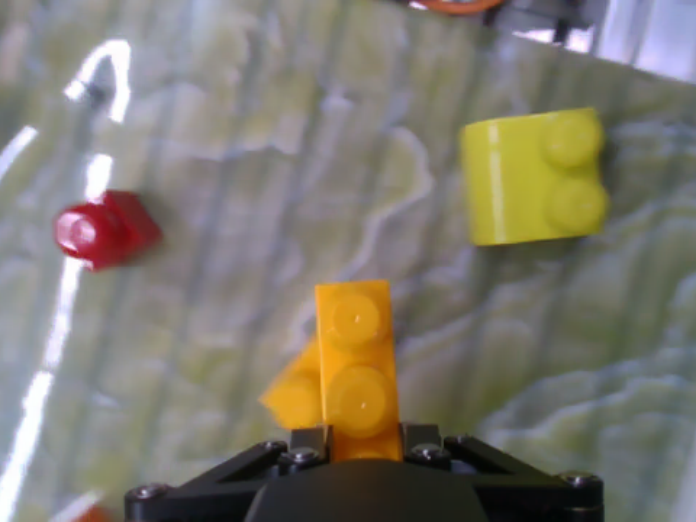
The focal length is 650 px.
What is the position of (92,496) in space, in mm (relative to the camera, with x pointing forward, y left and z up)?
(380, 144, -133)

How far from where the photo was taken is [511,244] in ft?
1.19

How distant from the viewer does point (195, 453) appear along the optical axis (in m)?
0.38

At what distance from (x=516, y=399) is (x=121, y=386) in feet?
0.73

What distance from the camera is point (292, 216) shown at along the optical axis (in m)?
0.37

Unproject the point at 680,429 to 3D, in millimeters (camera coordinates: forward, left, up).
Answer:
(365, -188, -96)

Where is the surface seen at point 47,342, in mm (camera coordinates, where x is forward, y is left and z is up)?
(375, 167, -46)

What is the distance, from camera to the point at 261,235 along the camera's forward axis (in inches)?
14.48

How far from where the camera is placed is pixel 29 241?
0.37m

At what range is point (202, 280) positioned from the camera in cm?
37.1

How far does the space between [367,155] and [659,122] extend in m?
0.16

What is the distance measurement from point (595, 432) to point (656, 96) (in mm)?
191

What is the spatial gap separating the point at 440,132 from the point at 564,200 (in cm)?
8.6

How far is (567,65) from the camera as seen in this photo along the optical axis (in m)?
0.36

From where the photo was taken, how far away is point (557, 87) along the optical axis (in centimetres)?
35.7

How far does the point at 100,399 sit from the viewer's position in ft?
1.23

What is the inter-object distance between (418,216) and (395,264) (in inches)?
1.17

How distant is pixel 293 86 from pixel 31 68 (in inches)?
5.57
